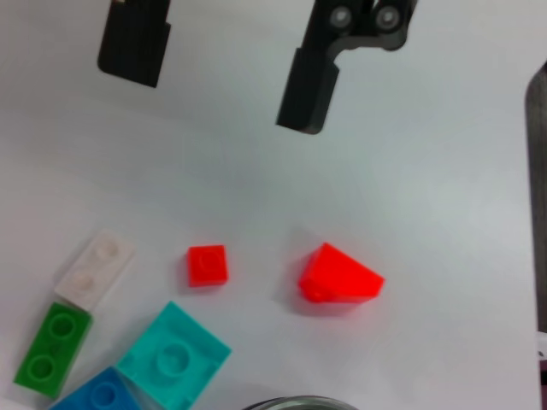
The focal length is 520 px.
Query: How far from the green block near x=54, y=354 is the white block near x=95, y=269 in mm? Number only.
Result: 35
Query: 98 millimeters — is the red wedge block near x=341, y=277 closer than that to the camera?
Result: No
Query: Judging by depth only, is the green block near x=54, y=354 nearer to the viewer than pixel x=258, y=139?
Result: Yes
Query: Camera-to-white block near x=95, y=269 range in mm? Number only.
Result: 212
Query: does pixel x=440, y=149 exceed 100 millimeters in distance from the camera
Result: Yes
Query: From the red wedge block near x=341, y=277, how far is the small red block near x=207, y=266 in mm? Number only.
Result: 59
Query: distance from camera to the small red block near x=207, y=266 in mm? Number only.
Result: 222
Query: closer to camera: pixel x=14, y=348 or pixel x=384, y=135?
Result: pixel x=14, y=348
